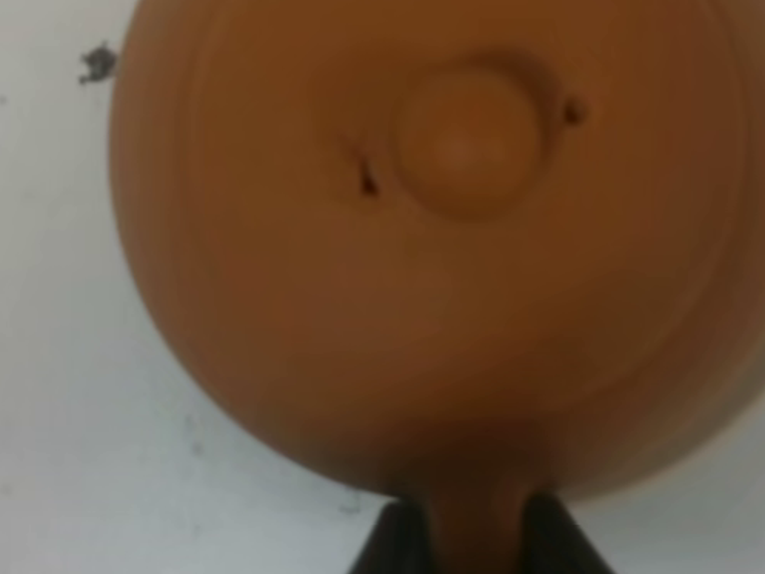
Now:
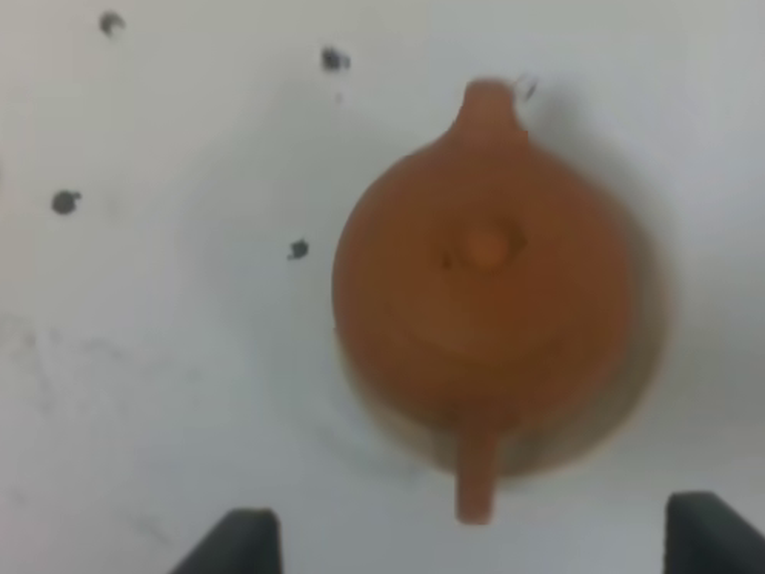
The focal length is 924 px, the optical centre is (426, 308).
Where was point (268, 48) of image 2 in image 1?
out of view
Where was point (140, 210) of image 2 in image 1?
out of view
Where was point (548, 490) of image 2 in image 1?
[610, 507]
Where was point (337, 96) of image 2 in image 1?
out of view
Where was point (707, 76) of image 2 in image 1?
out of view
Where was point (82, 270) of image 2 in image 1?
out of view
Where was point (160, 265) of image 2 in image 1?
out of view
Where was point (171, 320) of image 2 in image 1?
out of view
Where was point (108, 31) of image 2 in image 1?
out of view
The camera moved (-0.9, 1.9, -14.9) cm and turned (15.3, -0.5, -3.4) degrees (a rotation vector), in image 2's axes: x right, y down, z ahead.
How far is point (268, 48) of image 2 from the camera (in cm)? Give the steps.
Match in image 1: out of view, so can't triangulate
Estimated depth ≈ 34.0 cm
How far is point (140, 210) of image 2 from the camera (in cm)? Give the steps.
Match in image 1: out of view, so can't triangulate
Estimated depth ≈ 32.9 cm
